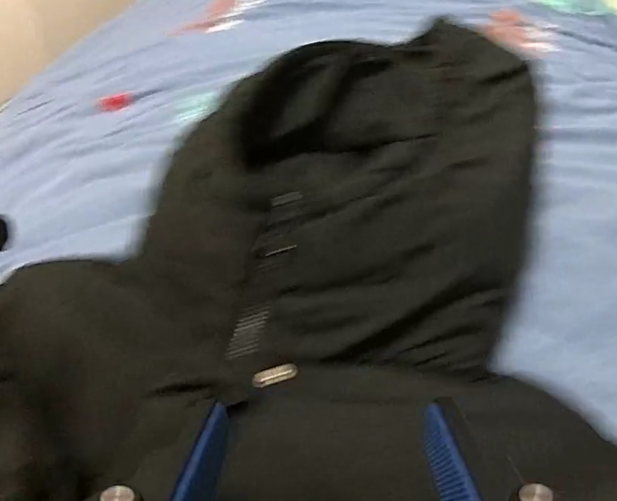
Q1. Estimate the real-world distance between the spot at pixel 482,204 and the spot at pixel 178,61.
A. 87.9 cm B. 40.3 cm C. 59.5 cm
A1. C

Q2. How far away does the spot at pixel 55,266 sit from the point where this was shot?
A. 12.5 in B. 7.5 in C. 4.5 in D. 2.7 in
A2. A

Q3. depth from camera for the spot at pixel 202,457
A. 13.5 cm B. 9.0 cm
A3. B

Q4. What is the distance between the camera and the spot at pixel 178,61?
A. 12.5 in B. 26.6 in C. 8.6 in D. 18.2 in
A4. B

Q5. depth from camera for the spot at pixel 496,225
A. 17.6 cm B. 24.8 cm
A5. B

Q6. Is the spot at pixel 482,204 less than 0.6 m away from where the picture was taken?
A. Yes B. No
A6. A

